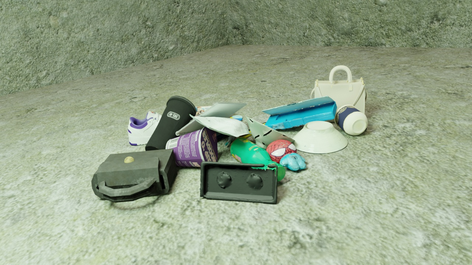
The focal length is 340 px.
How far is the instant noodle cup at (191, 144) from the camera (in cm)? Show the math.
Opposite edges: (165, 147), (217, 147)
True size parallel to the image plane ≈ 15.4 cm
Size in the image = 217 − 165 = 52 px
Depth = focal length × true size ÷ size in the image = 340 × 15.4 ÷ 52 = 100.7 cm
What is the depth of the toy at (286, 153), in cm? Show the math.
Opposite edges: (267, 146), (306, 167)
True size parallel to the image plane ≈ 12.5 cm
Size in the image = √((306 − 267)² + (167 − 146)²) = 44 px
Depth = focal length × true size ÷ size in the image = 340 × 12.5 ÷ 44 = 96.6 cm
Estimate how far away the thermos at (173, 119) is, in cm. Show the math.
Opposite edges: (184, 97), (158, 149)
True size parallel to the image plane ≈ 19.1 cm
Size in the image = √((184 − 158)² + (149 − 97)²) = 58 px
Depth = focal length × true size ÷ size in the image = 340 × 19.1 ÷ 58 = 112.0 cm
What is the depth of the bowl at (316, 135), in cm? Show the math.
Opposite edges: (292, 138), (346, 138)
True size parallel to the image plane ≈ 16.9 cm
Size in the image = 346 − 292 = 54 px
Depth = focal length × true size ÷ size in the image = 340 × 16.9 ÷ 54 = 106.4 cm
